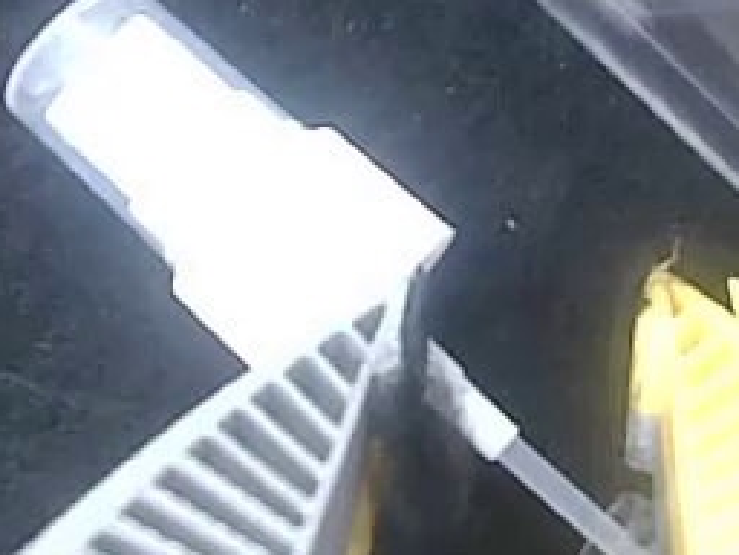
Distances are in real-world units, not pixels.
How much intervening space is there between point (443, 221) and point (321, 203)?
0.02 meters

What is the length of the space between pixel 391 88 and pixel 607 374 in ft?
0.13

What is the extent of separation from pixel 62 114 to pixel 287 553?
67 millimetres

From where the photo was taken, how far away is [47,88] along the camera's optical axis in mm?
138

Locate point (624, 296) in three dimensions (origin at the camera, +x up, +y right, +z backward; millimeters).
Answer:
(-2, 28, -145)

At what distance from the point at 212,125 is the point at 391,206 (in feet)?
0.07

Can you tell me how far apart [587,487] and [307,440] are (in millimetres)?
57

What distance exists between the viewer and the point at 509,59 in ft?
0.48

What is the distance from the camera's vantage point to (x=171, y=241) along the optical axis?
136 mm

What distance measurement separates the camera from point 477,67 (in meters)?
0.15

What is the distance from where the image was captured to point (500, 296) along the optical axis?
0.14 meters

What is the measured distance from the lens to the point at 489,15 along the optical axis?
0.485ft

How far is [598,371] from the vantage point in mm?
144

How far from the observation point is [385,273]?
0.13 m

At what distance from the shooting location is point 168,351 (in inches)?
5.70

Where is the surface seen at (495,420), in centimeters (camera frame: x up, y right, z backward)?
(-1.5, 1.3, -13.9)

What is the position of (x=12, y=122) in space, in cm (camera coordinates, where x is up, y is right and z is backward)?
(1.7, -3.8, -14.7)

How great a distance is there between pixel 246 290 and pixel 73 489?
0.03 m
